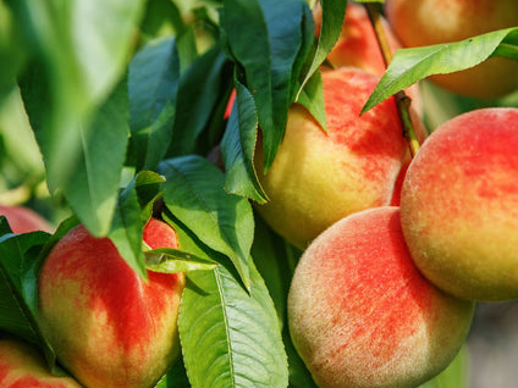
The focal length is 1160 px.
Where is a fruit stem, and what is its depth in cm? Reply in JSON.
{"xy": [401, 94], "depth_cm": 46.3}
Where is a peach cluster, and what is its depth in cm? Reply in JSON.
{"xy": [445, 251], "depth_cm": 40.6}
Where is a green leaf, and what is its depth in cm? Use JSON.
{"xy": [232, 356], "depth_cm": 41.3}
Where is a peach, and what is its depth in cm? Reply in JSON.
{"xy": [500, 205], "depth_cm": 39.8}
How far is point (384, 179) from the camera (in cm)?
45.5
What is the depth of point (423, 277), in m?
0.428
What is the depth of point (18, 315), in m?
0.424
